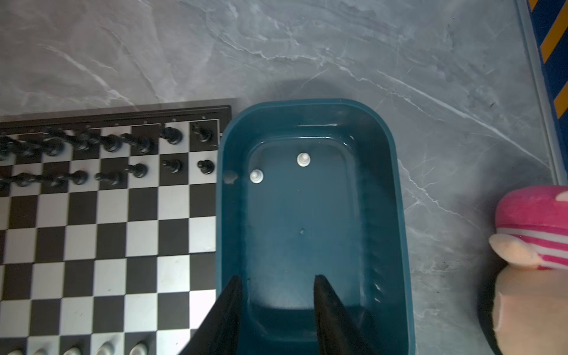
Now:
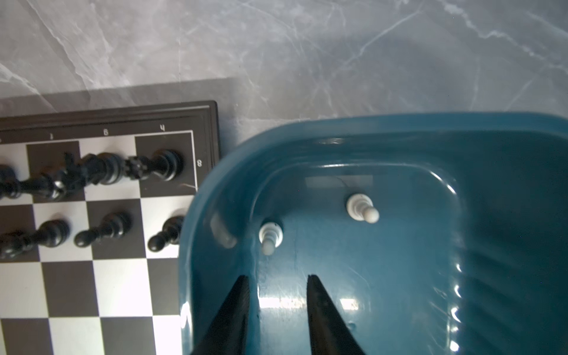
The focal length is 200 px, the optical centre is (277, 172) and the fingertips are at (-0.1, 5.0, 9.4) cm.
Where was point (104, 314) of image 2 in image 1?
[160, 218]
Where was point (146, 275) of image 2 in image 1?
[188, 193]
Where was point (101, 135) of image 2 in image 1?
[171, 121]
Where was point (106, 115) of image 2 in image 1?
[175, 111]
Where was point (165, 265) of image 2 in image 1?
[199, 187]
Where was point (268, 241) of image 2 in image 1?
[255, 174]
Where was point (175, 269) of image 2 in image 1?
[205, 190]
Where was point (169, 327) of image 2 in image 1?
[198, 223]
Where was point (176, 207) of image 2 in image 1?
[207, 156]
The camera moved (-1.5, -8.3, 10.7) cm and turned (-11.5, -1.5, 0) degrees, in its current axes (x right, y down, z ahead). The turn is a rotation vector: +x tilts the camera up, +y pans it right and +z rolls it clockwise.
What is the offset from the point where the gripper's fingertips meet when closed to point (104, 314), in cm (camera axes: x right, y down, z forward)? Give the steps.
Same point in image 1: (160, 218)
Lens distortion: small
With the camera's turn undone = (160, 218) rotated by (11.5, 1.5, 0) degrees = (170, 177)
Shift in y = 177 - 314 = -137 px
Pixels from centre = 177 - 172 = 5 px
Depth = (focal length * move down - pixels from centre * move ahead) / shift = (200 * (-8.3) - 5 * 10.7) / (-137) = (-1660 - 53.5) / (-137) = -1713.5 / (-137) = 12.5 cm
Right of the camera: about -10.8 cm
Down from the camera: about 8.4 cm
From the fingertips = (right, down, depth) - fingertips = (-10.8, 8.4, 12.5) - (-0.1, 5.0, 9.4) = (-10.7, 3.4, 3.1) cm
Between the fingers? no
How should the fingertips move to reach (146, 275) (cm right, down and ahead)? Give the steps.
Same point in image 1: (188, 193)
Lens distortion: small
With the camera's turn undone = (188, 193) rotated by (11.5, 1.5, 0) degrees = (194, 153)
Shift in y = 153 - 275 = -122 px
Pixels from centre = 153 - 172 = -19 px
Depth = (focal length * move down - pixels from centre * move ahead) / shift = (200 * (-8.3) - (-19) * 10.7) / (-122) = (-1660 - (-203.3)) / (-122) = -1456.7 / (-122) = 11.9 cm
Right of the camera: about -7.8 cm
Down from the camera: about 5.8 cm
From the fingertips = (right, down, depth) - fingertips = (-7.8, 5.8, 11.9) - (-0.1, 5.0, 9.4) = (-7.7, 0.8, 2.5) cm
Between the fingers? no
